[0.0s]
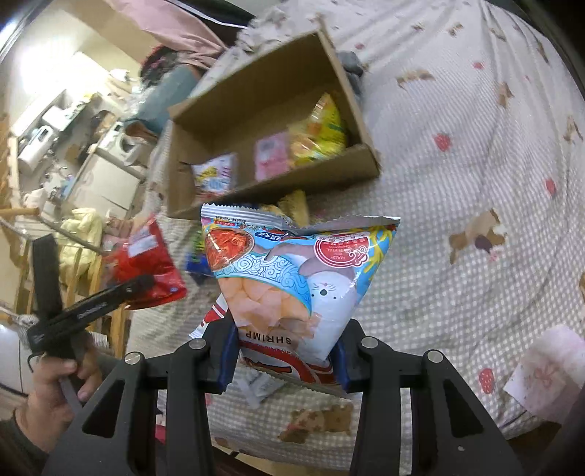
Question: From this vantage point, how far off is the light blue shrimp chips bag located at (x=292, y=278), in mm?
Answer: 88 millimetres.

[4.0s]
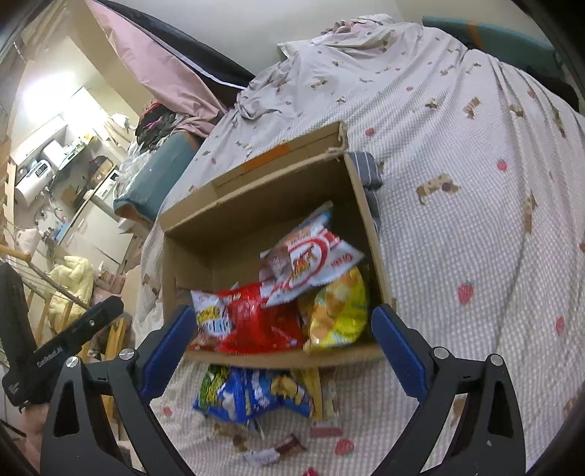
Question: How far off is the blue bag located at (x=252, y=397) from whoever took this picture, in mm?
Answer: 190 millimetres.

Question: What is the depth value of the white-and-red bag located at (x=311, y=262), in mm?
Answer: 214 millimetres.

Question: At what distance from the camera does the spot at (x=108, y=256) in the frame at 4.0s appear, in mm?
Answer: 1928 millimetres.

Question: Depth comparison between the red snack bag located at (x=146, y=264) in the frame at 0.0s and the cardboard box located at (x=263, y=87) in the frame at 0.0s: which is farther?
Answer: The cardboard box.

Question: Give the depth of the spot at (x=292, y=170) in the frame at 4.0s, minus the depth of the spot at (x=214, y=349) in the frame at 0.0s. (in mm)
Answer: 141 millimetres.

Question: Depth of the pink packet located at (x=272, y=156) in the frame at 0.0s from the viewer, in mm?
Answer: 316 millimetres.

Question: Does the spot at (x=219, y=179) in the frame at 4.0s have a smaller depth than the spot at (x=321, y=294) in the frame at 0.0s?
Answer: No.

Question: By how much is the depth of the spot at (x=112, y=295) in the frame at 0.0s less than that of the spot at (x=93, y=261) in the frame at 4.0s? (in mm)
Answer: 1561 millimetres.

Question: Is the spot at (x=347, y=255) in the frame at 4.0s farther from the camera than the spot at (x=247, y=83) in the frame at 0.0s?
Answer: No.

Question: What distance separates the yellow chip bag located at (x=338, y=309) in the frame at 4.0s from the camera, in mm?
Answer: 191 millimetres.

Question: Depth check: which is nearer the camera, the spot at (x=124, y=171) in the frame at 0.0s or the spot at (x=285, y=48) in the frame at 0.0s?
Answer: The spot at (x=285, y=48) in the frame at 0.0s.

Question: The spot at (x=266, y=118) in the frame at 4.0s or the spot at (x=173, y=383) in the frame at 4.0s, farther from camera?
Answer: The spot at (x=266, y=118) in the frame at 4.0s.

